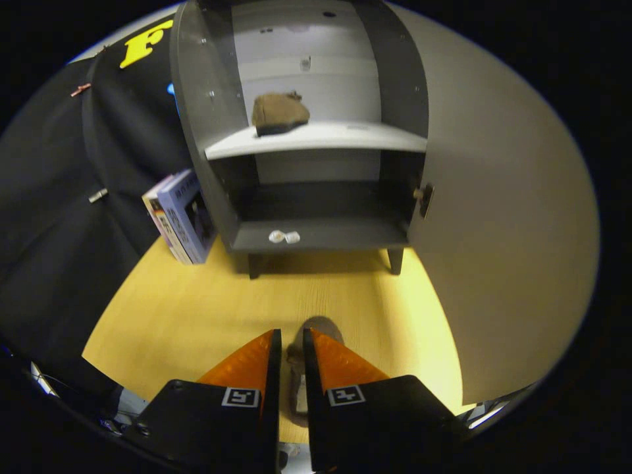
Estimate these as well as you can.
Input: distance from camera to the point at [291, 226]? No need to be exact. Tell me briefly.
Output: Approximately 450mm.
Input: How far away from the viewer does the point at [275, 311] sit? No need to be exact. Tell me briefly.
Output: The point at [275, 311] sits about 423mm away.
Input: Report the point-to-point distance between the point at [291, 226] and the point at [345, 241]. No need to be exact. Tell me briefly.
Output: It's about 120mm.
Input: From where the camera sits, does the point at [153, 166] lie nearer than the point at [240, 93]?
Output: No
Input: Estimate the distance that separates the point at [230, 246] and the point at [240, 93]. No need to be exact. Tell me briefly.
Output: They're about 421mm apart.
